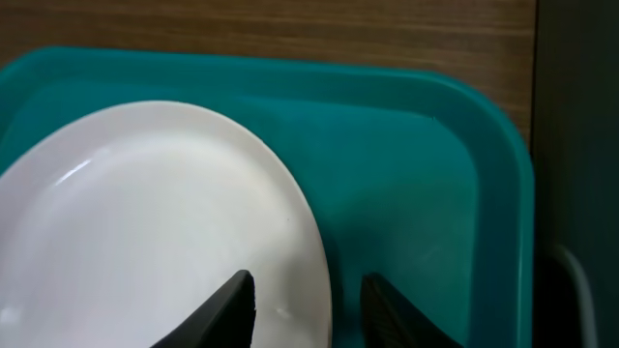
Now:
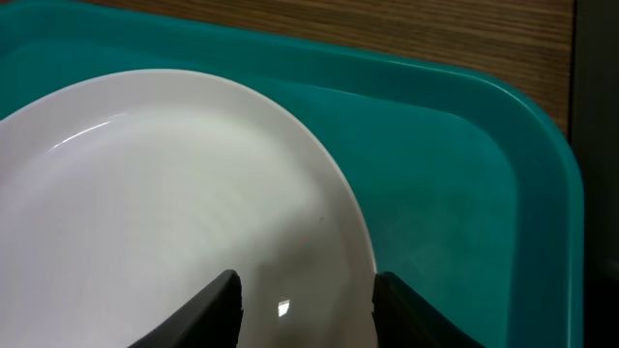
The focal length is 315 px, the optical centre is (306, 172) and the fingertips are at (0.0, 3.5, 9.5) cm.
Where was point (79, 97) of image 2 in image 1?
[81, 131]
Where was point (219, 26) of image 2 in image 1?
[194, 55]
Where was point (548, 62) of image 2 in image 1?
[511, 49]
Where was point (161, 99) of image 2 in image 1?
[149, 128]
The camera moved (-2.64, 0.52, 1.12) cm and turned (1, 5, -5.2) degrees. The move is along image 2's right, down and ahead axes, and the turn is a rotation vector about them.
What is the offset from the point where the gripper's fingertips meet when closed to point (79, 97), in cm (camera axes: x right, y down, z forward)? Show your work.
Match in image 1: (81, 131)
Lens distortion: small
Corrected for the turn = (81, 131) rotated by (-1, -5, 5.2) degrees = (42, 111)
Shift in x = 42 − 79 = -37 px
Pixels from centre = 42 − 306 = -264 px
Depth = (focal length × move right − pixels from centre × move ahead) / shift = (315 × (-2.64) − (-264) × 1.12) / (-37) = (-831.6 − (-295.68)) / (-37) = -535.92 / (-37) = 14.5 cm
Right of the camera ≈ -10.6 cm
Down from the camera ≈ -3.5 cm
Offset = (right, down, depth) − fingertips = (-10.6, -3.5, 14.5) − (0.0, 3.5, 9.5) = (-10.6, -7.0, 5.0) cm
Between the fingers? no
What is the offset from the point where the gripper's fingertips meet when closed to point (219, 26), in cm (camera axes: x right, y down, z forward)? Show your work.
Match in image 1: (194, 55)
Lens distortion: small
Corrected for the turn = (194, 55) rotated by (-1, -5, 5.2) degrees = (174, 46)
Shift in x = 174 − 219 = -45 px
Pixels from centre = 174 − 306 = -132 px
Depth = (focal length × move right − pixels from centre × move ahead) / shift = (315 × (-2.64) − (-132) × 1.12) / (-45) = (-831.6 − (-147.84)) / (-45) = -683.76 / (-45) = 15.2 cm
Right of the camera = (x − centre x) × depth / focal length = (219 − 306) × 15.2 / 315 = -4.2 cm
Down from the camera = (y − centre y) × depth / focal length = (26 − 172) × 15.2 / 315 = -7.0 cm
Offset = (right, down, depth) − fingertips = (-4.2, -7.0, 15.2) − (0.0, 3.5, 9.5) = (-4.2, -10.5, 5.7) cm
Between the fingers? no
